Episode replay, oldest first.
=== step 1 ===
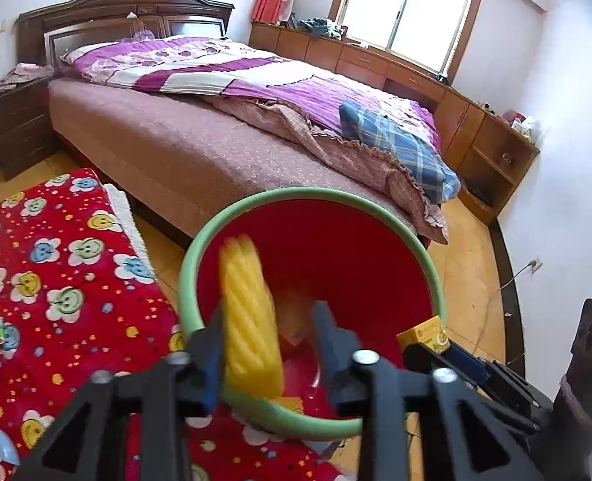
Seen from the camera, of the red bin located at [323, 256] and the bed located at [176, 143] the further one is the bed.
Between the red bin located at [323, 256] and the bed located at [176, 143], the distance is 0.509 meters.
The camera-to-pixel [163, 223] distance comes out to 0.835 meters.
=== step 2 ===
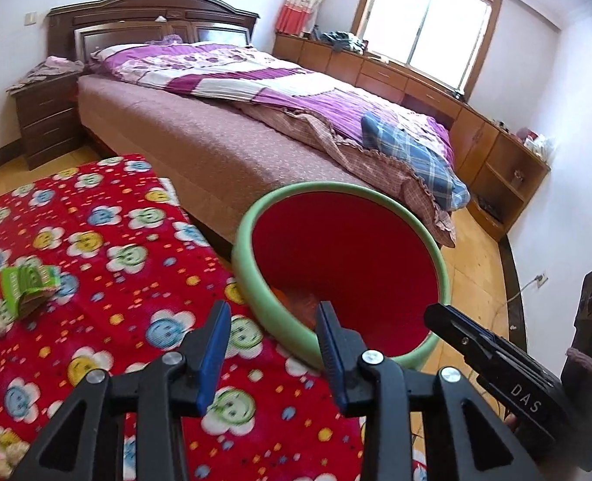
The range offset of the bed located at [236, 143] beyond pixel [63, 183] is 0.429 meters.
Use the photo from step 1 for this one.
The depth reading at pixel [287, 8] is 2.261 meters.
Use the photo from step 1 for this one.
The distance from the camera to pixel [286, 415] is 0.130 meters.
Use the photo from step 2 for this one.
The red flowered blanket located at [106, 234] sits 0.216 meters from the camera.
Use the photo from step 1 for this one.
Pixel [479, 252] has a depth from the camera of 1.470 meters.
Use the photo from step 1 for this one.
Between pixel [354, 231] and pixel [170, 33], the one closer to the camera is pixel [354, 231].
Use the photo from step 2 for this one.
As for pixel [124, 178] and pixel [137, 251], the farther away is pixel [124, 178].
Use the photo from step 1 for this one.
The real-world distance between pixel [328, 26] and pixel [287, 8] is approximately 0.647 meters.
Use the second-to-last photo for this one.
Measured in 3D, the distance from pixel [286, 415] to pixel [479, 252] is 1.818 meters.
